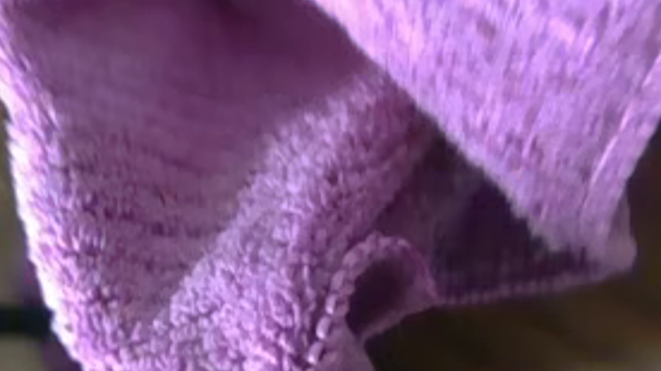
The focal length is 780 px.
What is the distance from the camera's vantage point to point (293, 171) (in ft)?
0.42

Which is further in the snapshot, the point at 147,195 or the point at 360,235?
the point at 147,195

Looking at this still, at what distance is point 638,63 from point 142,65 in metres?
0.09

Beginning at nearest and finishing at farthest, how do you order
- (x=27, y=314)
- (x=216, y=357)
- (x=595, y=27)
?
(x=595, y=27), (x=216, y=357), (x=27, y=314)

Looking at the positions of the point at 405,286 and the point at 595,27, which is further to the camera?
the point at 405,286

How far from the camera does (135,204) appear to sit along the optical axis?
0.14 meters

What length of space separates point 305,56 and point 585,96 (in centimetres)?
6.2

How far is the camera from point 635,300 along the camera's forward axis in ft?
0.44

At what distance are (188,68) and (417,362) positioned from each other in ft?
0.25

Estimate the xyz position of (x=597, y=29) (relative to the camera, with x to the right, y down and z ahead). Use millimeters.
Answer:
(32, -19, 97)

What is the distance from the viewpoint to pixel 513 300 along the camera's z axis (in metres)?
0.15

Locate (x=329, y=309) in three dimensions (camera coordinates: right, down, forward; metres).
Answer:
(0.000, 0.018, 0.114)

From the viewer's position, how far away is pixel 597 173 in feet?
0.34

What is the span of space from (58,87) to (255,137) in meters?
0.04

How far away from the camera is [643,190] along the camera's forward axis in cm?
13.3

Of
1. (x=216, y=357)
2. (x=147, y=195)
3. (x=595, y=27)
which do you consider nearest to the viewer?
(x=595, y=27)

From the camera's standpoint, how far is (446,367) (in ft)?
0.52

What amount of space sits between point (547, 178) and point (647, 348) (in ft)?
0.16

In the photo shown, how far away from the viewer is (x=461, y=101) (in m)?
0.11

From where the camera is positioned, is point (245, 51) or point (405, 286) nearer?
point (405, 286)

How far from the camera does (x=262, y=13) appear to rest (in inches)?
6.04

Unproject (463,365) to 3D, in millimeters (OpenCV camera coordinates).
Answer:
(26, 36, 157)
